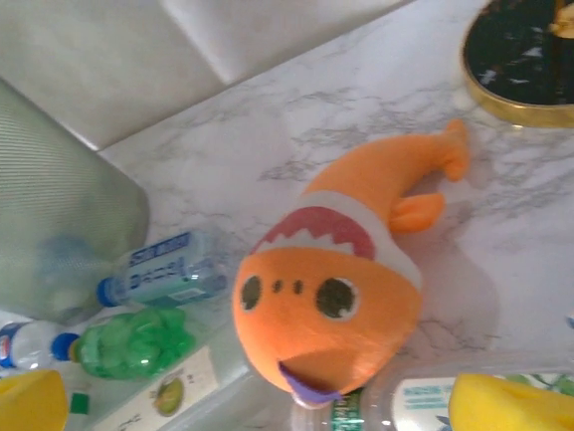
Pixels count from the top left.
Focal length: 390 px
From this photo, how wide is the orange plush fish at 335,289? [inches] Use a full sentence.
The real width of the orange plush fish at 335,289 is roughly 3.9 in.
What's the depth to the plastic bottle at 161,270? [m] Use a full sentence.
From the viewpoint of this photo, the plastic bottle at 161,270 is 0.346 m away.
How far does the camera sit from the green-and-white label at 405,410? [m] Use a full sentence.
The distance from the camera to the green-and-white label at 405,410 is 0.195 m.
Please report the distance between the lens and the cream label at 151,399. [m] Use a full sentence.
Looking through the camera, the cream label at 151,399 is about 0.287 m away.
